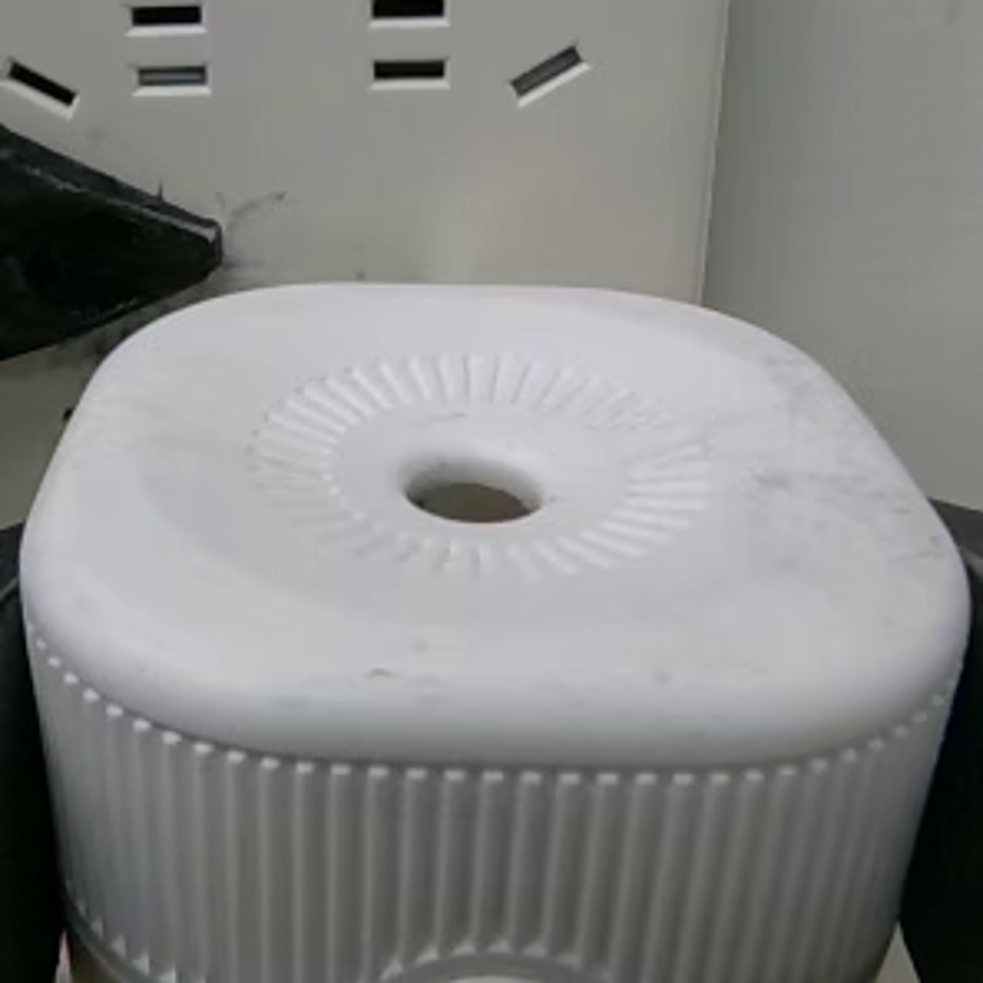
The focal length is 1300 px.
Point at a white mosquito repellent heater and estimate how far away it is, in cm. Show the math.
Location: (491, 607)
Edges: (44, 741), (941, 741)
Size in pixels = 941 - 44 = 897 px
Real size: about 4.9 cm
Distance = focal length * real size / size in pixels = 1300 * 4.9 / 897 = 7.1 cm
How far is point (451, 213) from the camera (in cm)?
13.5
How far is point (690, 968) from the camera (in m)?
0.067
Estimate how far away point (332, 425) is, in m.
0.090
